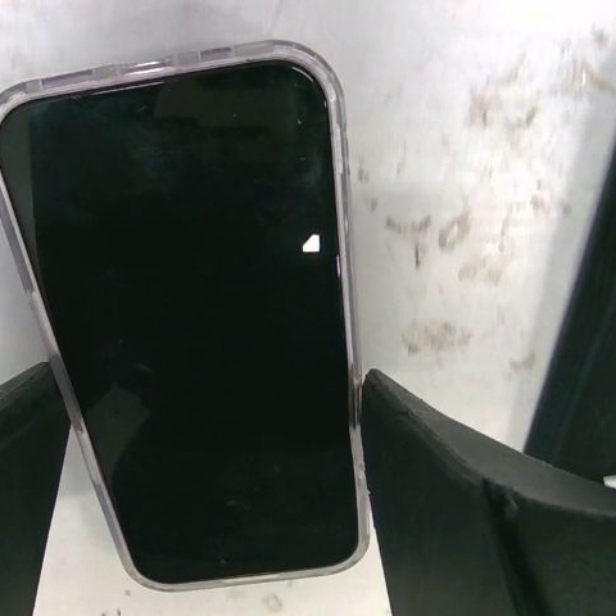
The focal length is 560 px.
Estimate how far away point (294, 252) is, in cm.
12.5
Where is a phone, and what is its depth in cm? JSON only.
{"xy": [167, 161], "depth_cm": 11.6}
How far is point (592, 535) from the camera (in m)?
0.049
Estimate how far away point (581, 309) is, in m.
0.162
